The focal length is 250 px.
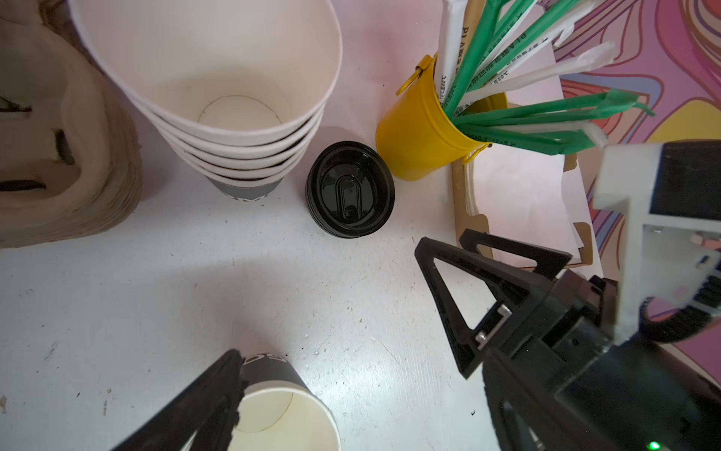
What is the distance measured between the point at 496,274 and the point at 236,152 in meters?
0.148

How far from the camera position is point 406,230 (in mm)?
320

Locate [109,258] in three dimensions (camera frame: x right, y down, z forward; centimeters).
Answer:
(-20.5, 2.8, 20.4)

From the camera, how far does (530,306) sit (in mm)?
126

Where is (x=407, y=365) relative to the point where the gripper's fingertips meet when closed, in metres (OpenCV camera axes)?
(0.054, 0.106, 0.199)

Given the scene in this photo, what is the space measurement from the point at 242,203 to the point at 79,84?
12.9 centimetres

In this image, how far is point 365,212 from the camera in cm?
26.6

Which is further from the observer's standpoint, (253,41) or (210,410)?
(253,41)

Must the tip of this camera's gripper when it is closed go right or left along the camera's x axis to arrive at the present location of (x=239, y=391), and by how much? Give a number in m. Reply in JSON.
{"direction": "left", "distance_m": 0.045}

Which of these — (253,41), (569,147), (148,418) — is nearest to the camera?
(253,41)

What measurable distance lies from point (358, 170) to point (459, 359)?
0.186m

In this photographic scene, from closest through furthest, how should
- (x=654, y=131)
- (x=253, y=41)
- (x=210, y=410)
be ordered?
1. (x=210, y=410)
2. (x=253, y=41)
3. (x=654, y=131)

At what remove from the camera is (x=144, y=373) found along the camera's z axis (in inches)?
8.00

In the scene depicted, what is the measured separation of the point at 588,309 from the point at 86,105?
28.0cm

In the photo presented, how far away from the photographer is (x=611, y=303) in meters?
0.127

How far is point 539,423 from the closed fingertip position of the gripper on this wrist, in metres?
0.055

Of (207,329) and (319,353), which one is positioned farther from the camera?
(319,353)

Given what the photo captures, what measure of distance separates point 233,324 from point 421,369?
215mm

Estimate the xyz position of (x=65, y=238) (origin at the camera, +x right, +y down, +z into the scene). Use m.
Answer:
(-0.178, 0.009, 0.151)

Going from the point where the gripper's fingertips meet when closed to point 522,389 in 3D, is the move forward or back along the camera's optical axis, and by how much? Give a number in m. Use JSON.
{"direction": "back", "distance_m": 0.022}

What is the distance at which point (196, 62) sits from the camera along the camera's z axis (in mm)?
146

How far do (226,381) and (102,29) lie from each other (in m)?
0.119

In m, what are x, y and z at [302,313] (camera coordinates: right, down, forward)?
(-0.060, 0.087, 0.257)

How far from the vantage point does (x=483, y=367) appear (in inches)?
3.72

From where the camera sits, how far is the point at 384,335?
0.947 feet

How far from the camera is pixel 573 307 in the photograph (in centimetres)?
12.0

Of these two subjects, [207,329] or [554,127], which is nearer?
[554,127]
